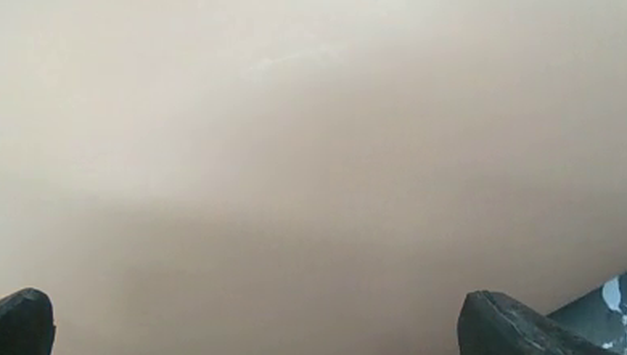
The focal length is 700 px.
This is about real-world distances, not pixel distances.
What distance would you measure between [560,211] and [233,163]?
0.098 m

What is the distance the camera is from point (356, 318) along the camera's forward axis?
8.05 inches

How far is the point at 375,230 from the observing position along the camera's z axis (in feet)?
0.637

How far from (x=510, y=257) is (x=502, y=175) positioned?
29mm

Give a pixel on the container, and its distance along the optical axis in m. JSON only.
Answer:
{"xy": [285, 137], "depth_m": 0.183}

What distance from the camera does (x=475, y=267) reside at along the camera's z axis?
0.683ft

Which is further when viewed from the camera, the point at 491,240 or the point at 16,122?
the point at 491,240

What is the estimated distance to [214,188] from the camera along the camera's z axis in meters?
0.182

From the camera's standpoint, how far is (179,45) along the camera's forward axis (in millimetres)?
183

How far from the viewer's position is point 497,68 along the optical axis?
189mm

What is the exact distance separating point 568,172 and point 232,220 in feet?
0.318

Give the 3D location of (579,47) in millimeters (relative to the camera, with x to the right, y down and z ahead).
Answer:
(72, -35, 193)

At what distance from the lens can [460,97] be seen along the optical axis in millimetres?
189

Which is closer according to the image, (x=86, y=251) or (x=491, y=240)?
(x=86, y=251)

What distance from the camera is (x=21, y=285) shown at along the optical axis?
0.181m

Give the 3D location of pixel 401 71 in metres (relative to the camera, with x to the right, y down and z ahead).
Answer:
(0.023, -0.027, 0.185)

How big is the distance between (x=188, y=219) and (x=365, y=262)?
0.051 metres

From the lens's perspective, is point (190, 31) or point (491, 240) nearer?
point (190, 31)
